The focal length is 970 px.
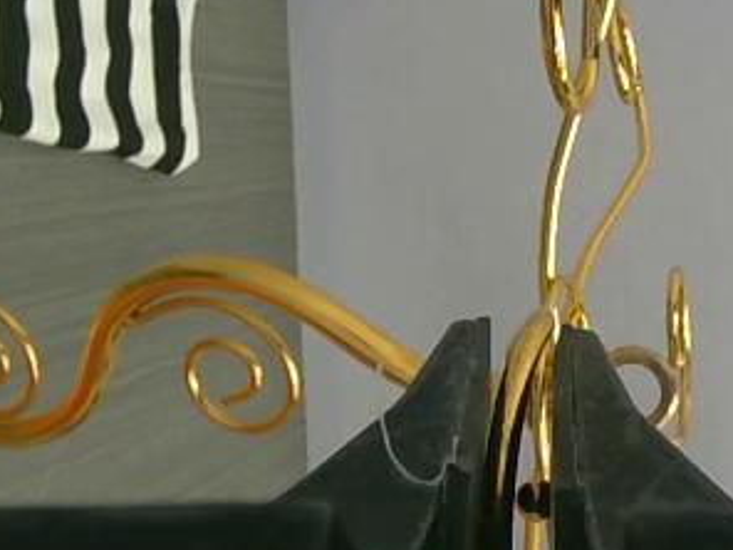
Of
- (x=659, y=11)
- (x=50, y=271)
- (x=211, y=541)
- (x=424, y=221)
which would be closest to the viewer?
(x=211, y=541)

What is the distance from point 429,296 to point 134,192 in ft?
0.917

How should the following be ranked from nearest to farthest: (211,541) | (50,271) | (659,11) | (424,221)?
1. (211,541)
2. (50,271)
3. (659,11)
4. (424,221)

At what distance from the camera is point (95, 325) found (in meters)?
0.523

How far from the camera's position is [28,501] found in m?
0.523

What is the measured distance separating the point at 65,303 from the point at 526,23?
0.390 meters

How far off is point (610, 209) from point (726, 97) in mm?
118

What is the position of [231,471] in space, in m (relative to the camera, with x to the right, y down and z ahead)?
(-0.088, 0.132, 0.686)

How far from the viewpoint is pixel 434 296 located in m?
0.787

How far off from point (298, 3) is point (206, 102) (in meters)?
0.185

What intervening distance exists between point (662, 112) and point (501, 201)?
5.62 inches

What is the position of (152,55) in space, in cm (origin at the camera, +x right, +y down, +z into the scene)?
(-12.2, -12.8, 58.3)

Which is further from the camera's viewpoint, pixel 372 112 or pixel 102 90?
pixel 372 112

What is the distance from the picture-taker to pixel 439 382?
0.367ft

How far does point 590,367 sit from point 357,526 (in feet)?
0.169

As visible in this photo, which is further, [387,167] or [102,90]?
[387,167]

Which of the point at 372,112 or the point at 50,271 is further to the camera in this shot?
the point at 372,112

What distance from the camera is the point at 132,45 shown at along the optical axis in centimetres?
57.0

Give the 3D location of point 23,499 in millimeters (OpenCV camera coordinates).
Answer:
(-168, 111, 520)

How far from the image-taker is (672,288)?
696mm

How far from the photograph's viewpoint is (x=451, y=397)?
107 millimetres

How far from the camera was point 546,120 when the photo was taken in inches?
28.64

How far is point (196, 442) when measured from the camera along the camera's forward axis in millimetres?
650
